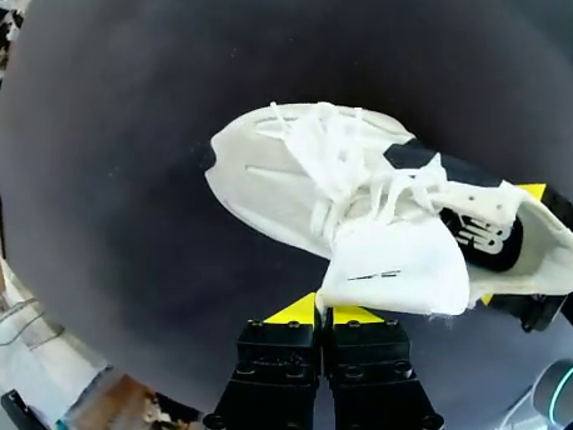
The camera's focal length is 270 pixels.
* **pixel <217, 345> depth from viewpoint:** 271 mm
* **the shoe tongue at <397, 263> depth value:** 100 mm
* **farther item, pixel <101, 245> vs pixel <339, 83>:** Pixel <101, 245>
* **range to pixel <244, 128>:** 147 mm
